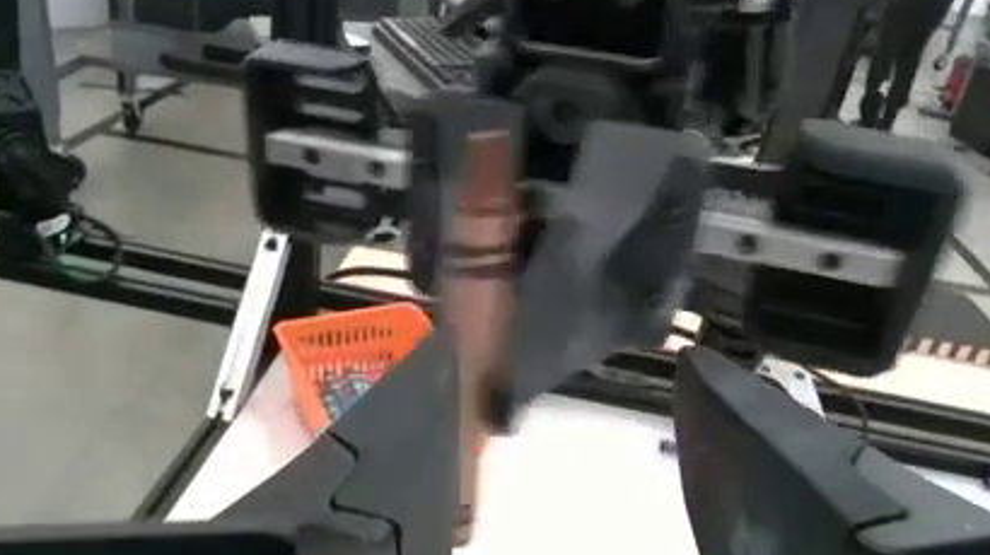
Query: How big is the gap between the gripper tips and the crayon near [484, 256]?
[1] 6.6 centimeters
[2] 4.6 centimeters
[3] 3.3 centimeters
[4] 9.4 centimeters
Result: 2
